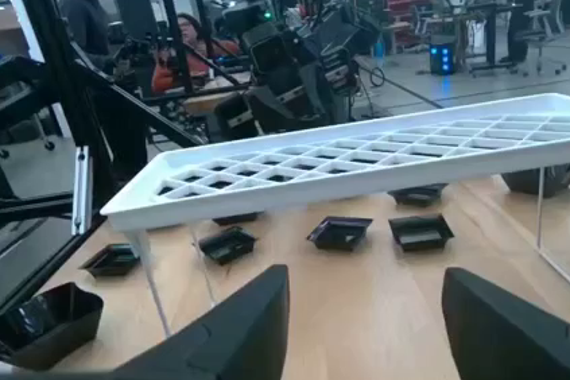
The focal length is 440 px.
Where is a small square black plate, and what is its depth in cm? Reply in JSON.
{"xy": [338, 233], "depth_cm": 48.3}
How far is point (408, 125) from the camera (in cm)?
36.0
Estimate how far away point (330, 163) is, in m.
0.296
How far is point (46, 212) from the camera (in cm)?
73.6
